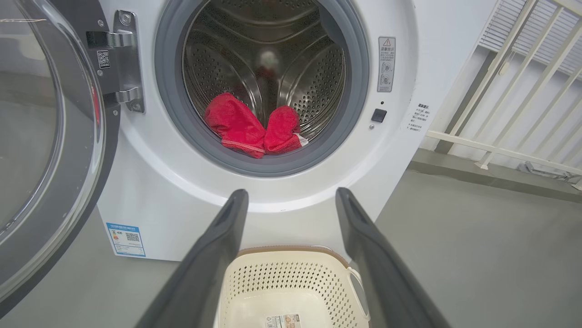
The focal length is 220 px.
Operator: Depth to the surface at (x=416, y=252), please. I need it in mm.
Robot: 844
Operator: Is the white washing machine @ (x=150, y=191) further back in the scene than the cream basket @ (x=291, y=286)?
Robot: nope
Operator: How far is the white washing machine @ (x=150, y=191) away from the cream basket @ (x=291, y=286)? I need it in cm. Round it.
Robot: 42
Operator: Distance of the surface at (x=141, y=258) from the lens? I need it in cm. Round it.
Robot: 58
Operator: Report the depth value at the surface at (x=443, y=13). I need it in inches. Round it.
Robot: 12
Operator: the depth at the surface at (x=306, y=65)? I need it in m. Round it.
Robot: 0.66
